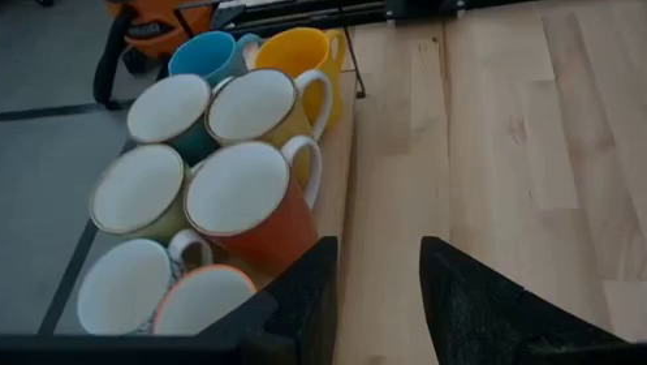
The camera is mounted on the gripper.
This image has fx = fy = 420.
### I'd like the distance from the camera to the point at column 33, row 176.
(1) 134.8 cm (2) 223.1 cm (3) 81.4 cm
2

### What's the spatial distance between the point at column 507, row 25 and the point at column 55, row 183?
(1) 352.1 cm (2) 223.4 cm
2

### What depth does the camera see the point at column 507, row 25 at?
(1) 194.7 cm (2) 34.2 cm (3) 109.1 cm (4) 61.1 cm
4

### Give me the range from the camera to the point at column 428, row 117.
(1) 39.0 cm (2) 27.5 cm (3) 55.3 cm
3

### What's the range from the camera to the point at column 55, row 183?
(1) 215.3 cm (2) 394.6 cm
1

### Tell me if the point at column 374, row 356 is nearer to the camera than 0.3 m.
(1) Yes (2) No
2

